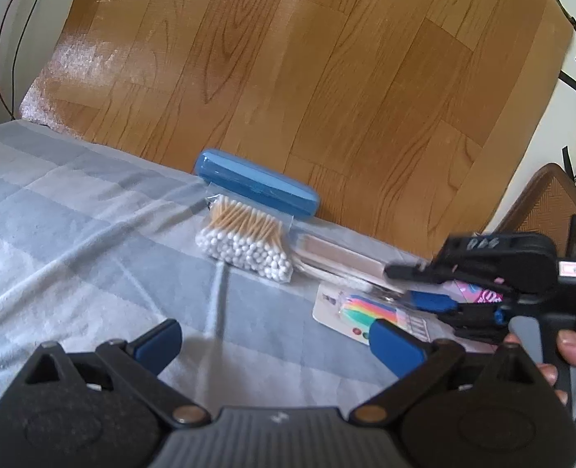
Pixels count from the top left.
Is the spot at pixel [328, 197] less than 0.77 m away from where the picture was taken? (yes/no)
yes

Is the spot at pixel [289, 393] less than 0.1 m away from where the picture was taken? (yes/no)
no

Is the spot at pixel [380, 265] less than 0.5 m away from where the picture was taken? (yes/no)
yes

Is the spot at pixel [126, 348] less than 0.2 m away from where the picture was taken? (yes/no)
yes

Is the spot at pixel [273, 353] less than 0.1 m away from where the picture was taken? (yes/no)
no

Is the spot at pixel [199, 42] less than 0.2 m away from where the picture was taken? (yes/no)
no

